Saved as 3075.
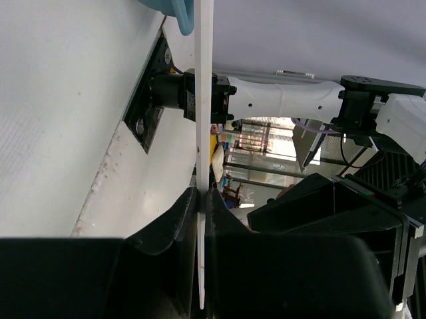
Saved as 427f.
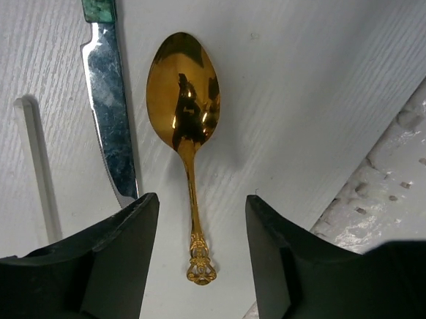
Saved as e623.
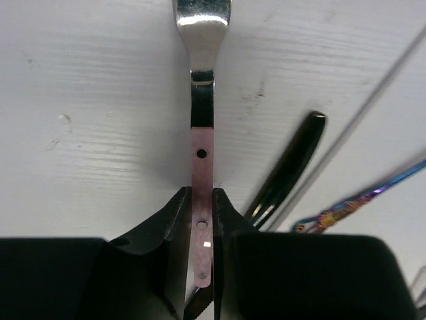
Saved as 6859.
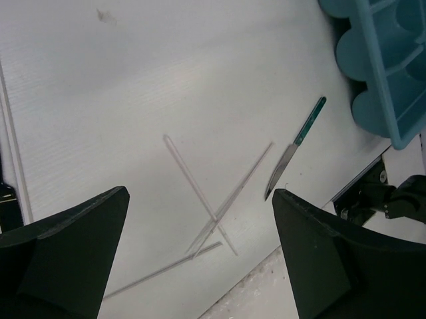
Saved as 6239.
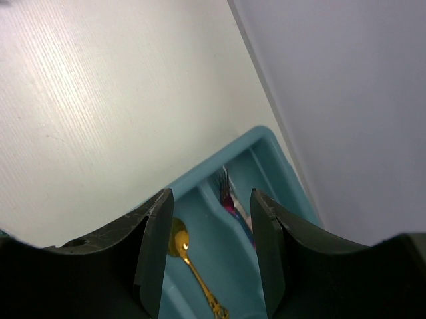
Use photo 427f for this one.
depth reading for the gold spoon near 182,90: 134 mm
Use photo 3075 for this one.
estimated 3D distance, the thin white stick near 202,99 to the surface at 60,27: 230 mm
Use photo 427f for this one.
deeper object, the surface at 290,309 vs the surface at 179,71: the surface at 179,71
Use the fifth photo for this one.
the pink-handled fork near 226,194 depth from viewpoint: 437 mm
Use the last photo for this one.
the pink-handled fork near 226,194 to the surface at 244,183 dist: 41 mm
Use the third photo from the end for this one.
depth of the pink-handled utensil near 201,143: 128 mm
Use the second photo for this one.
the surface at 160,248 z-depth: 188 mm
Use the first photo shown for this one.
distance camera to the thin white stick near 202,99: 116 mm
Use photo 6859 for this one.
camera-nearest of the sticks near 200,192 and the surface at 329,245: the surface at 329,245
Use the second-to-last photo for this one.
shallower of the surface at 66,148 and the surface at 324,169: the surface at 66,148
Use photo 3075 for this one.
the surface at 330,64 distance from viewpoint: 703 mm
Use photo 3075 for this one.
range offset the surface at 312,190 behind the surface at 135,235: 122 mm
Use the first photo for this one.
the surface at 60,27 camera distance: 256 mm
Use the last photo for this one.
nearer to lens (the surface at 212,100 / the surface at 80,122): the surface at 80,122
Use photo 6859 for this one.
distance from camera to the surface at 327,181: 533 mm
